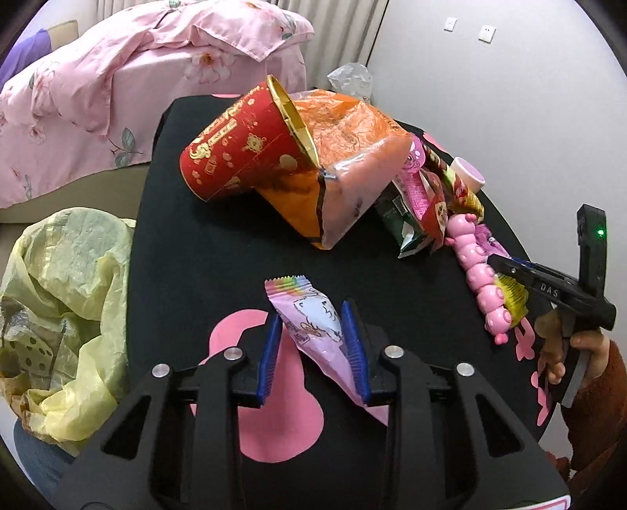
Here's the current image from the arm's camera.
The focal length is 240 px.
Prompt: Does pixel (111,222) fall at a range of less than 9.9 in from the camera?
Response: Yes.

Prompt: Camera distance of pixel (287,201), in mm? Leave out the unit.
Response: 163

